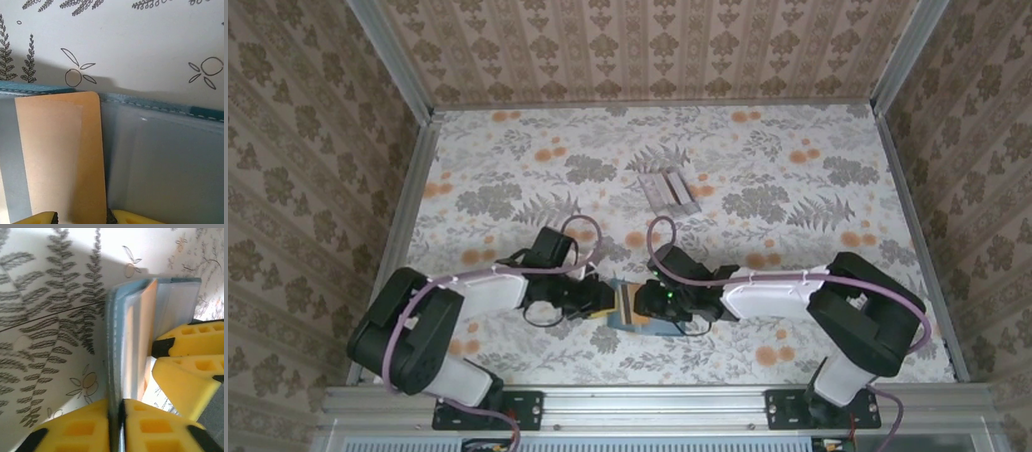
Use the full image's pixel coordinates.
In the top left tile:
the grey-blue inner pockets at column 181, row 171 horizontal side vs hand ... right
